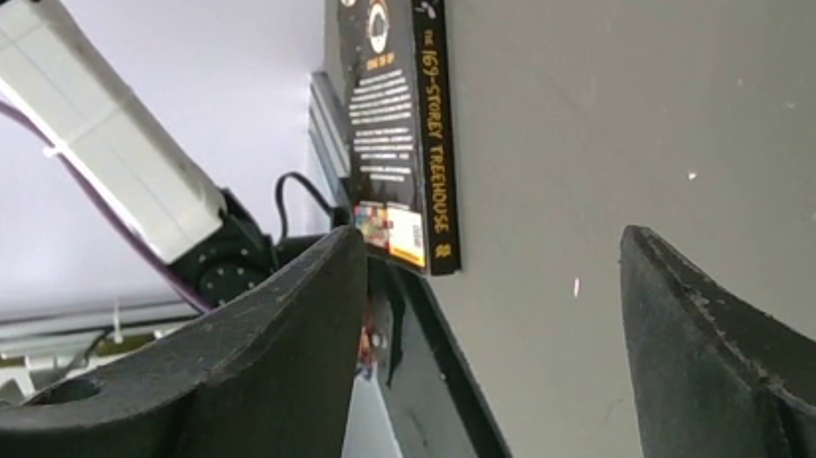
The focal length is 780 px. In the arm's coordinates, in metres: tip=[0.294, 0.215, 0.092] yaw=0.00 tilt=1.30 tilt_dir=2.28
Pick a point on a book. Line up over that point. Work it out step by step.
Book: at (390, 0)
Going straight down, the gripper lands at: (808, 218)
Offset right in the picture ~ -0.305 m
Offset up in the picture ~ 0.083 m
Picture right, in the arm's axes = (cos(yaw), sin(yaw)) = (cos(0.00), sin(0.00)) = (1.000, 0.000)
Picture up, in the arm's axes = (-sin(yaw), cos(yaw)) = (0.000, 1.000)
Move = offset right * picture right + offset up * picture up = -0.305 * (1.000, 0.000) + 0.083 * (0.000, 1.000) = (-0.305, 0.083) m
Target = tip + move = (0.294, 0.215) + (-0.305, 0.083) = (-0.011, 0.298) m
Distance to move = sqrt((-0.305)**2 + 0.083**2) = 0.316 m
Lined up already (within 0.02 m)? 0.316 >= 0.02, so no
